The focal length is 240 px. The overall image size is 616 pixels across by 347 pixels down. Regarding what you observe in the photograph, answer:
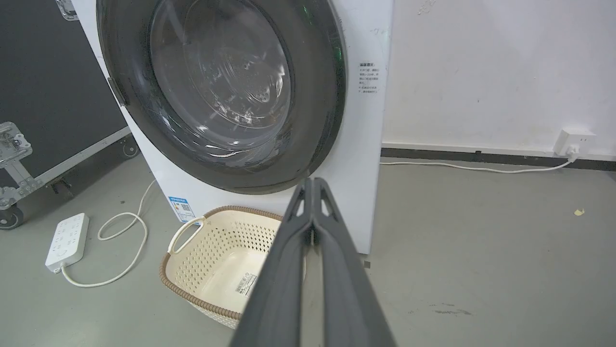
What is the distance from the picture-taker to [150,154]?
0.620 metres

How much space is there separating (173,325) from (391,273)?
1.781ft

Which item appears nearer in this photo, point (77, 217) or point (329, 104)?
point (329, 104)

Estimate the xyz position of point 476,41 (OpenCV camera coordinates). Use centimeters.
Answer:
(53.7, -41.3, 72.3)

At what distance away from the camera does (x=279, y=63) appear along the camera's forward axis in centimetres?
42.0

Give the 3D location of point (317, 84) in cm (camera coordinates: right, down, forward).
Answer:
(1.6, -13.4, 36.1)

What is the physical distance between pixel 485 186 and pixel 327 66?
798 millimetres

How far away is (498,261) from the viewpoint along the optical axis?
591 mm

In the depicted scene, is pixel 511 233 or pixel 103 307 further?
pixel 511 233

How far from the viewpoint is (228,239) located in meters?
0.670

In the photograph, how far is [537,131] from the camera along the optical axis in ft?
2.704

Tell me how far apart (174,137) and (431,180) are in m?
0.847

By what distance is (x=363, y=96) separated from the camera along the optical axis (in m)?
0.386

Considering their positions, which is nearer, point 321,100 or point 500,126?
point 321,100

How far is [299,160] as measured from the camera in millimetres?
449

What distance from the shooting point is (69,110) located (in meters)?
0.932

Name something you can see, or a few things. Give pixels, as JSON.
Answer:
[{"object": "wall socket", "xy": [572, 141]}]

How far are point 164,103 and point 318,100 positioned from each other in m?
0.361
